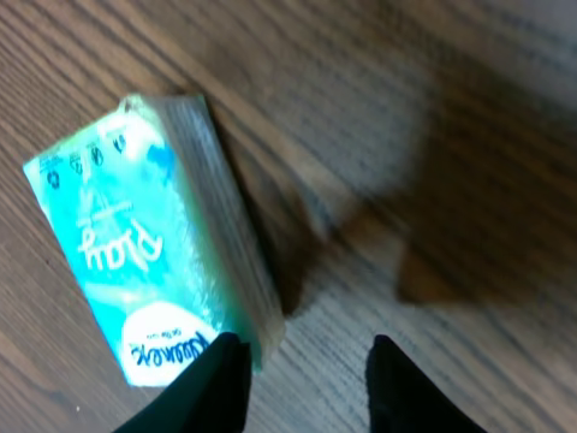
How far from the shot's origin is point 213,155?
109mm

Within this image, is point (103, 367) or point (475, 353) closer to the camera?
point (475, 353)

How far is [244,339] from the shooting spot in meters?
0.099

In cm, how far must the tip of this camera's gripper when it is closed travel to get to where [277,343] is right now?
2.3

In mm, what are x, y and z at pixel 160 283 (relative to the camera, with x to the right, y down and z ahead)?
(-33, 17, 101)

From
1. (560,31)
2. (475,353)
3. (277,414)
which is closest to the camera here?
(560,31)

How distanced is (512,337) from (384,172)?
2.13 inches

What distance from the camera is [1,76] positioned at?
0.463 feet

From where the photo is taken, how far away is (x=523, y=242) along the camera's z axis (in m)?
0.092

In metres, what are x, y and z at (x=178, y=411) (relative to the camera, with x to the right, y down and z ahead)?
(-0.017, 0.030, 0.060)

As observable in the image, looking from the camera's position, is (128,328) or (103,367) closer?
(128,328)

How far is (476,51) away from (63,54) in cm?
12.4

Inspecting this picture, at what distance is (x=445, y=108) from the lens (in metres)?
0.091

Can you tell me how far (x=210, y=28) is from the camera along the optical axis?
0.107 metres

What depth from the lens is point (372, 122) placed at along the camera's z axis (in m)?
0.098

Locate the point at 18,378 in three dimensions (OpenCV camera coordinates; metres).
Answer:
(-0.130, 0.078, 0.190)

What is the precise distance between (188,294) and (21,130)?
0.328 feet

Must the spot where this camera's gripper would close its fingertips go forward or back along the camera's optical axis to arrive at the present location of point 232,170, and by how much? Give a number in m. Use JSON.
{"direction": "forward", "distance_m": 0.021}

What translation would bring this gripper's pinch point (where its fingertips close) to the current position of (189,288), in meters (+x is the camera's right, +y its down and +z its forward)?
(-0.027, -0.016, 0.003)

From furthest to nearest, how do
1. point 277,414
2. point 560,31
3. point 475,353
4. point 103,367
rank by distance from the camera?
1. point 103,367
2. point 277,414
3. point 475,353
4. point 560,31

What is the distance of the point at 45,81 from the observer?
0.134 meters

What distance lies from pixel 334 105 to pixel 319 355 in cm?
7.5

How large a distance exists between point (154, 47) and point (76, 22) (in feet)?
0.099

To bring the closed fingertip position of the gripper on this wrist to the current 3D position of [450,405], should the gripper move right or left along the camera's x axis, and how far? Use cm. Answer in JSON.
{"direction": "right", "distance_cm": 2.4}

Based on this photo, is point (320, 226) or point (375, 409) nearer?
point (375, 409)

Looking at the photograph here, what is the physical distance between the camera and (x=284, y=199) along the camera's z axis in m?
0.113
